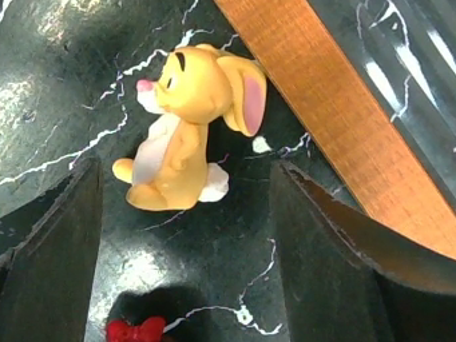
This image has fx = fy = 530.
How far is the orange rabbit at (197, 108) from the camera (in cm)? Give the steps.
Physical size ~ 4.8 cm
Opposite edges: (168, 210), (215, 48)
Size in the image = sqrt((215 - 168)**2 + (210 - 48)**2) = 169 px
Depth = focal length * physical size / size in the image = 530 * 4.8 / 169 = 15.1 cm
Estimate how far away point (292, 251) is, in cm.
11.5
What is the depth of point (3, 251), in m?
0.08
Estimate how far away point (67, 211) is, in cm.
10.4
